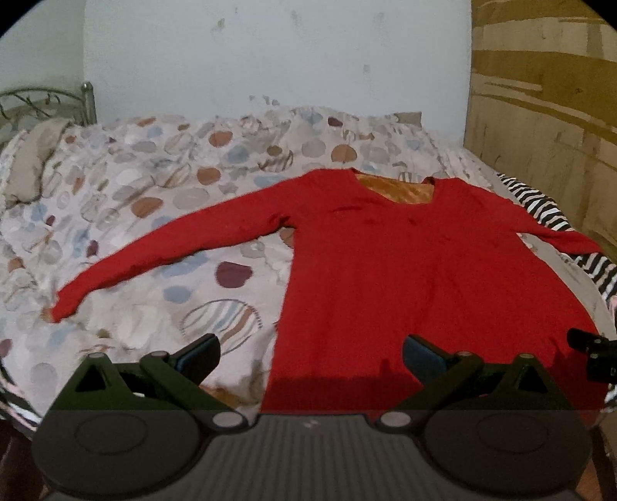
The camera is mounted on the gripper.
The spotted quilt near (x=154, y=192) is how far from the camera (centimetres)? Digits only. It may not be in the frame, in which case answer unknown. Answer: 48.6
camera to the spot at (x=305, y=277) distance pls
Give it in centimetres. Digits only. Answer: 31.4
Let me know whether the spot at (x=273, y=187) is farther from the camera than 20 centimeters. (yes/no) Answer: Yes
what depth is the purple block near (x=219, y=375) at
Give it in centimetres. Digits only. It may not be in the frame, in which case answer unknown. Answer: unknown
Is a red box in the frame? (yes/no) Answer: No
